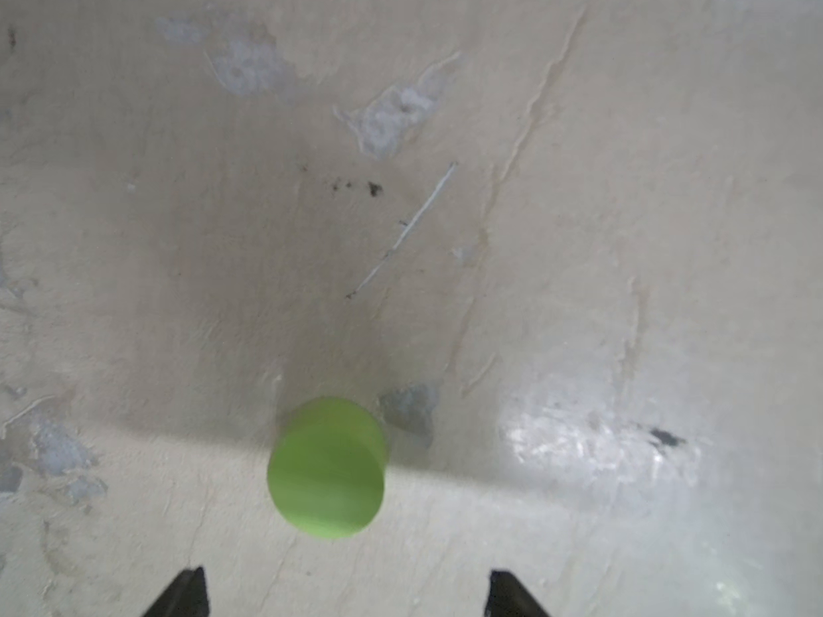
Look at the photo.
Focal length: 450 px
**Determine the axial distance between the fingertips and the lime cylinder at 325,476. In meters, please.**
0.019

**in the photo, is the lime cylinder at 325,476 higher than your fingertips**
yes

